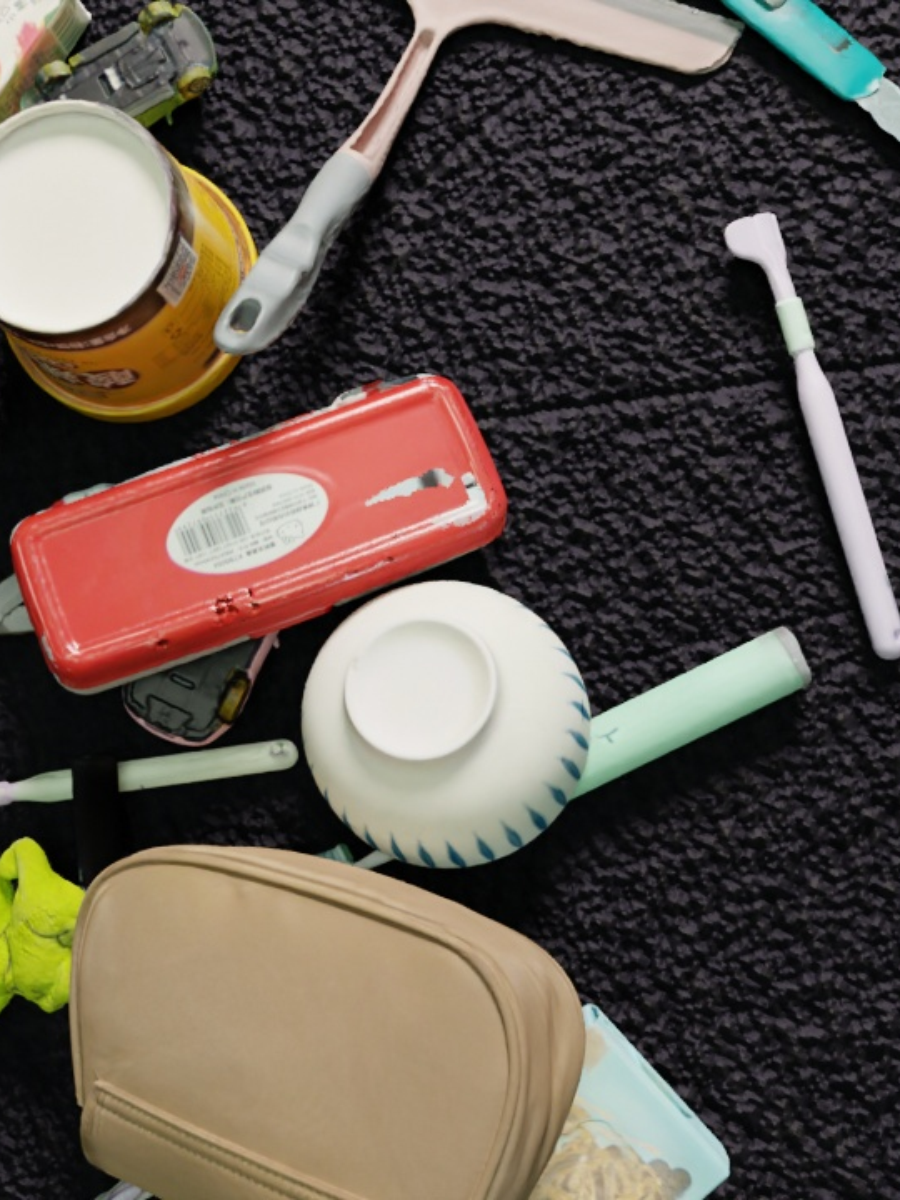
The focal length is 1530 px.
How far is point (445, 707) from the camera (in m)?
0.57
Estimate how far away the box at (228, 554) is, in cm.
63.2
